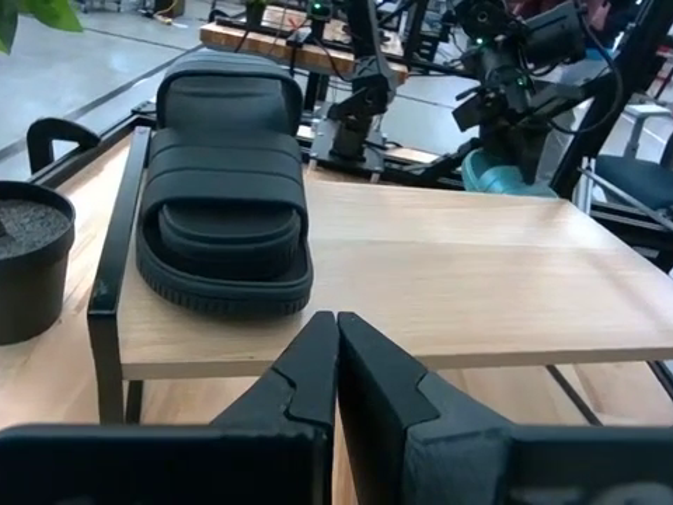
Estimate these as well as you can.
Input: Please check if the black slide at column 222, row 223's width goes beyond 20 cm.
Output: No.
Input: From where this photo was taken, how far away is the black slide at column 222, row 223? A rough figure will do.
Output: 22 cm.
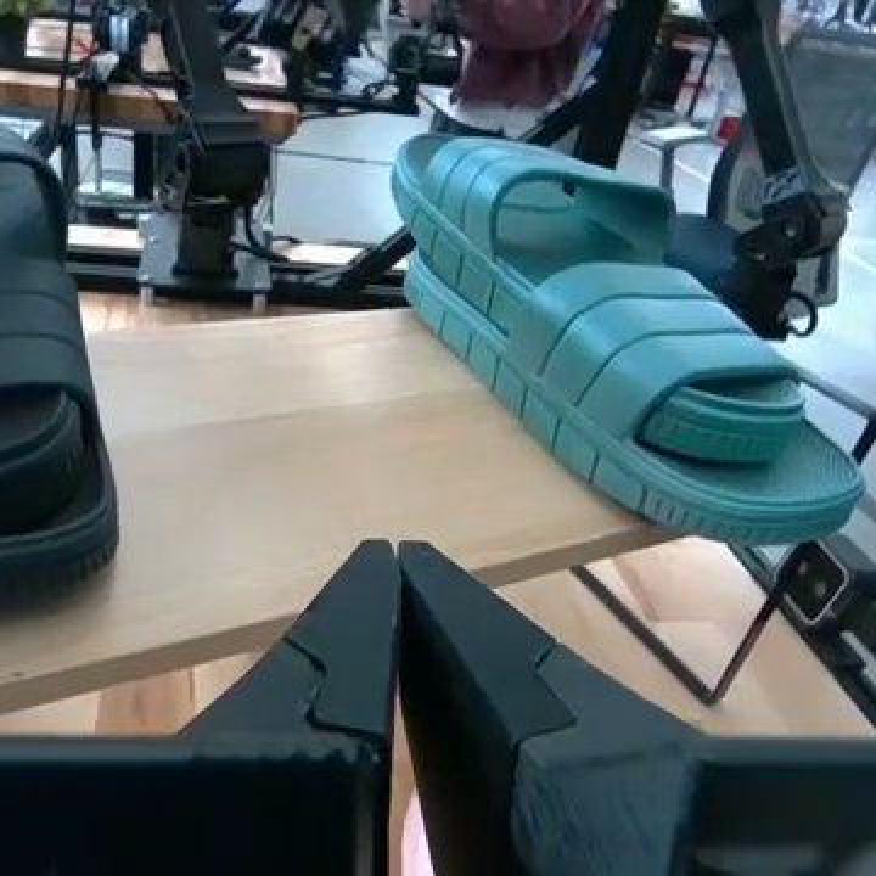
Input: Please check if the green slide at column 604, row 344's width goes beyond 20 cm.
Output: No.
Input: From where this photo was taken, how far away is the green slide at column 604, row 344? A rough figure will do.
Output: 30 cm.
